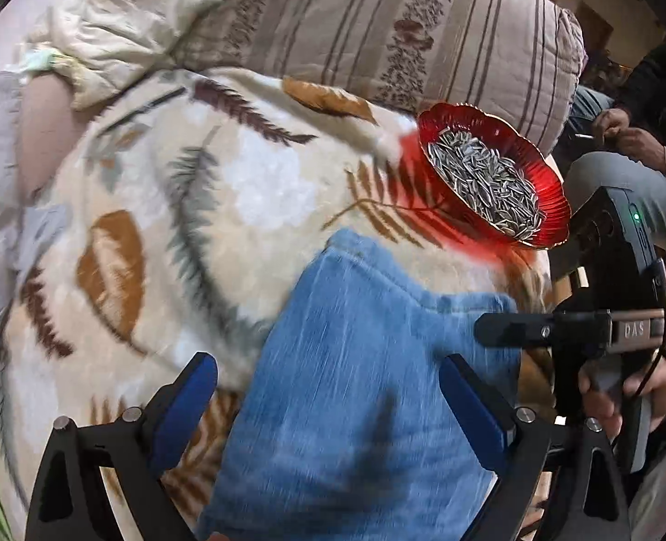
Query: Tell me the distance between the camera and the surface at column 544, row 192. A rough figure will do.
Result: 27 cm
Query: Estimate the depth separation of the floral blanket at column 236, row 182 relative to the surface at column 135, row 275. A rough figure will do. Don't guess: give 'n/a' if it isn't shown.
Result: 5 cm
